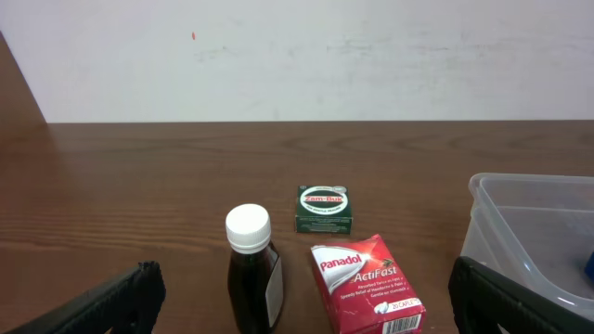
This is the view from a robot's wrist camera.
Q: Which of the red Panadol packet at [374, 305] and the container at [531, 230] is closer to the fingertips of the robot arm?
A: the container
B: the red Panadol packet
A: B
